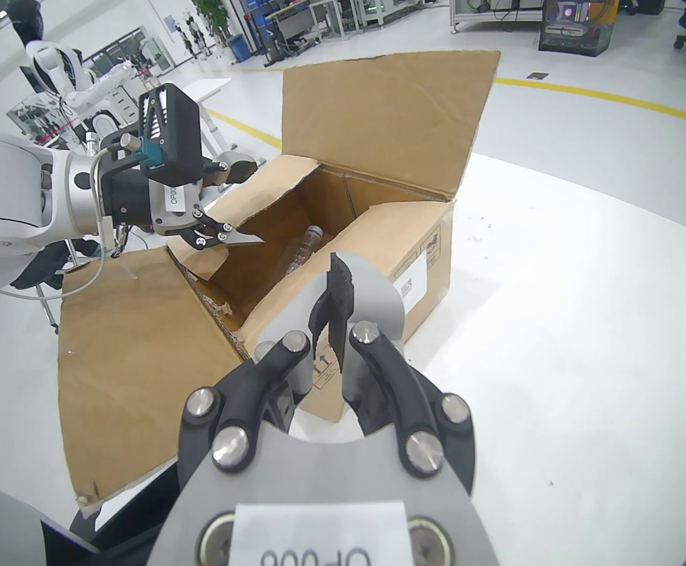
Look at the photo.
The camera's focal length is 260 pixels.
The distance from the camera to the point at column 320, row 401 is 25 centimeters.
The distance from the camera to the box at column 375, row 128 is 27 centimeters.
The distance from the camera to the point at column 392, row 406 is 7 centimeters.
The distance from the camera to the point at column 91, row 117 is 159 centimeters.
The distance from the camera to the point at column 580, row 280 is 30 centimeters.
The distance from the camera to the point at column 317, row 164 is 35 centimeters.
